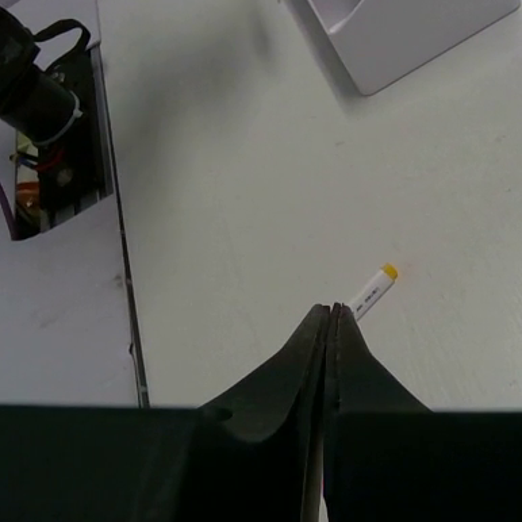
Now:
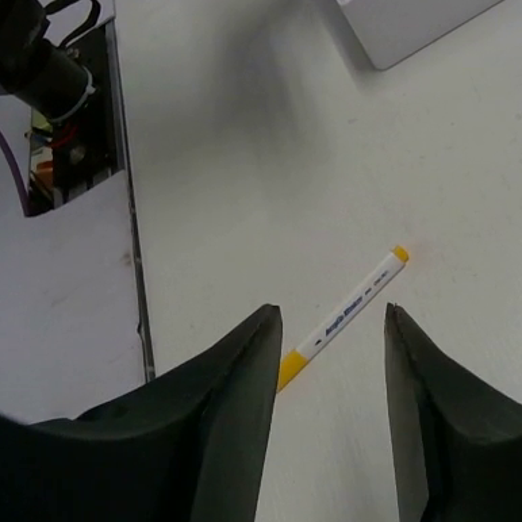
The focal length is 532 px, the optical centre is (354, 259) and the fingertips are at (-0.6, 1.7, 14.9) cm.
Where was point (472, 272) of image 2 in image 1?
[459, 288]
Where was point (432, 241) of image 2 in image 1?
[419, 259]
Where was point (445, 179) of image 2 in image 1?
[431, 199]
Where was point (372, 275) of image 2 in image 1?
[364, 292]
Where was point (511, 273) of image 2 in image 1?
[496, 288]
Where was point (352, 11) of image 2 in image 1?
[339, 40]
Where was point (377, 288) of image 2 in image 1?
[368, 305]
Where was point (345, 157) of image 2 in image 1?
[333, 178]
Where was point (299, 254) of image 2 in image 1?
[291, 272]
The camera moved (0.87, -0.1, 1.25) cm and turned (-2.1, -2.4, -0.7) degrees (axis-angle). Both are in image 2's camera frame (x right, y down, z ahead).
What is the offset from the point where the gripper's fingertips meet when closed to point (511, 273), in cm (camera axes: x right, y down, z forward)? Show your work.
Match in image 1: (496, 288)
Lens distortion: small
Without the rotation = (496, 288) rotated by (2.1, 2.4, 0.7) degrees = (520, 271)
Parallax in x = 520 - 511 = 9 px, too small to triangulate
Depth by eye ≈ 30.7 cm
Right of the camera = (x - centre x) * depth / focal length = (511 - 354) * 30.7 / 532 = 9.1 cm
Down from the camera = (y - centre y) * depth / focal length = (273 - 259) * 30.7 / 532 = 0.8 cm
From the fingertips = (right, down, depth) - fingertips = (9.1, 0.8, 30.7) - (-0.6, 1.7, 14.9) = (9.7, -0.9, 15.8) cm
Would the fingertips close on that exact spot? no
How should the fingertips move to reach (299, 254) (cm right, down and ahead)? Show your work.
Match in image 1: (291, 272)
Lens distortion: small
Without the rotation = (291, 272) rotated by (2.1, 2.4, 0.7) degrees = (313, 252)
Parallax in x = 313 - 299 = 14 px
Pixels from centre = 313 - 354 = -41 px
Depth = (focal length * move right - pixels from centre * move ahead) / parallax = (532 * 0.87 - (-41) * 1.25) / 14 = (462.84 - (-51.25)) / 14 = 514.09 / 14 = 36.7 cm
Right of the camera = (x - centre x) * depth / focal length = (299 - 354) * 36.7 / 532 = -3.8 cm
Down from the camera = (y - centre y) * depth / focal length = (254 - 259) * 36.7 / 532 = -0.3 cm
From the fingertips = (right, down, depth) - fingertips = (-3.8, -0.3, 36.7) - (-0.6, 1.7, 14.9) = (-3.2, -2.0, 21.8) cm
Would the fingertips close on that exact spot? no
